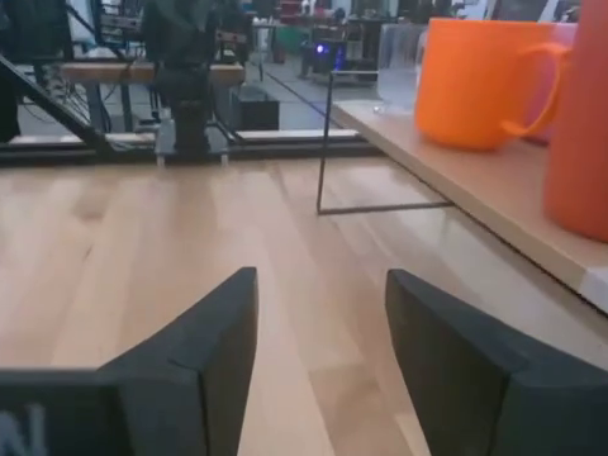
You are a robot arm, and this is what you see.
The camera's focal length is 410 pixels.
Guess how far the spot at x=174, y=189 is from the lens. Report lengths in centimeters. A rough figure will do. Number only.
60
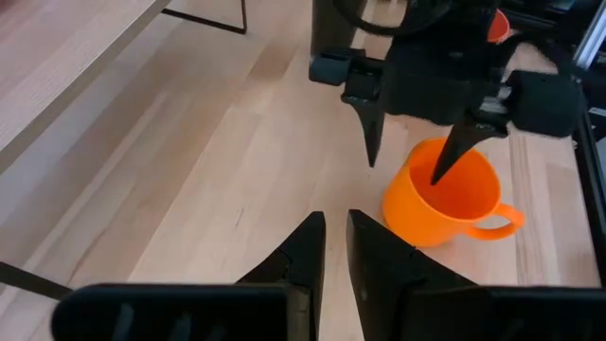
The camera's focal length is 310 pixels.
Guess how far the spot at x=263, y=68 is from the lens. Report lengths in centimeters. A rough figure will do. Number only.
44
